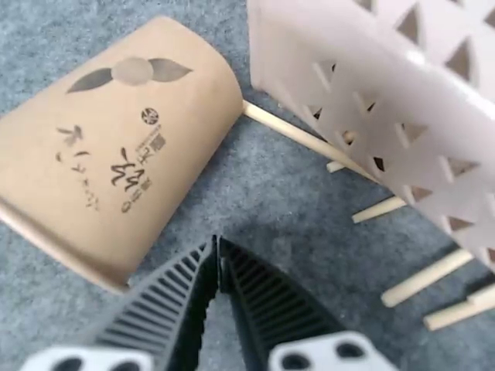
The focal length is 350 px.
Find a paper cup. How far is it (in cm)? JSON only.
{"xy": [104, 154], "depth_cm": 10.4}
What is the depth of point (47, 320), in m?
0.147
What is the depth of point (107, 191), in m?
0.103
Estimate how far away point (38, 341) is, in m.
0.145
